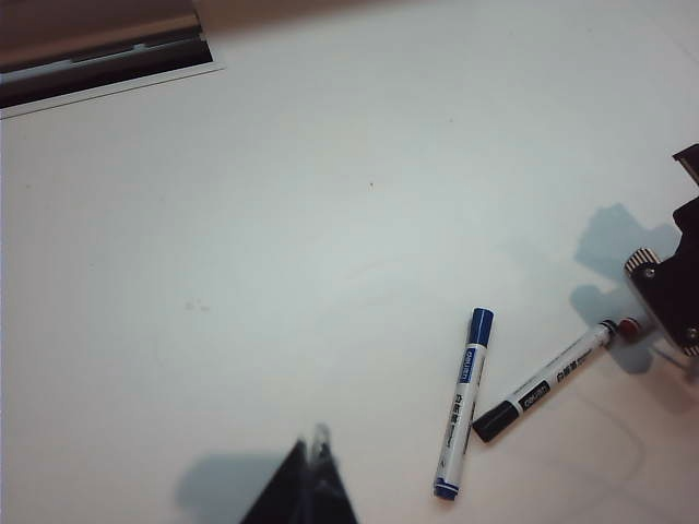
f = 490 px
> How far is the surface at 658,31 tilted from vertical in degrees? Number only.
90
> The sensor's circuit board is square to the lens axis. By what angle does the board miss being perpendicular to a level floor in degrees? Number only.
61
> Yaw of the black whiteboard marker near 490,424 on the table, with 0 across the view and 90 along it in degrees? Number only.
35
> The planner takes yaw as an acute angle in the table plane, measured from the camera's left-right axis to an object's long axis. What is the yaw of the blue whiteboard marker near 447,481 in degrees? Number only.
72
